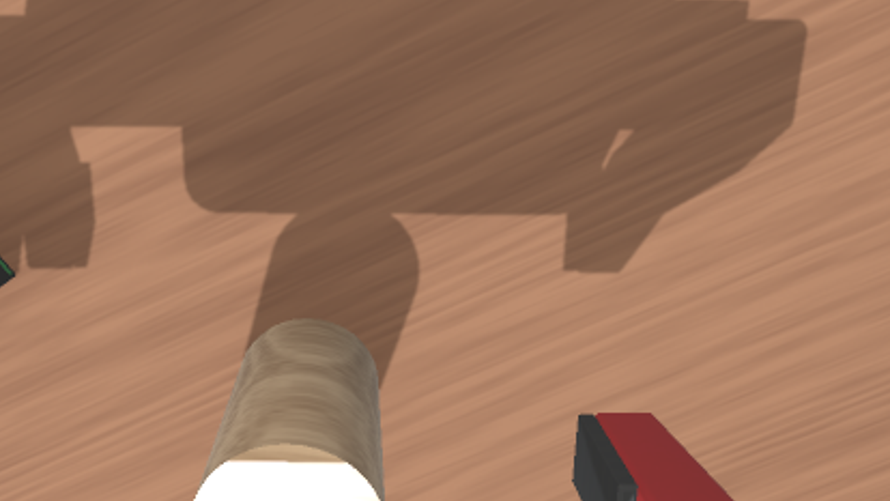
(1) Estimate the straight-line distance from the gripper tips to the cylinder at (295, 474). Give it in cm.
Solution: 0.7
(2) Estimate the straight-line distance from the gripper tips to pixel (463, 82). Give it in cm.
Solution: 6.4
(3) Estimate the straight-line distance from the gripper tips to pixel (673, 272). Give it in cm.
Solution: 7.6
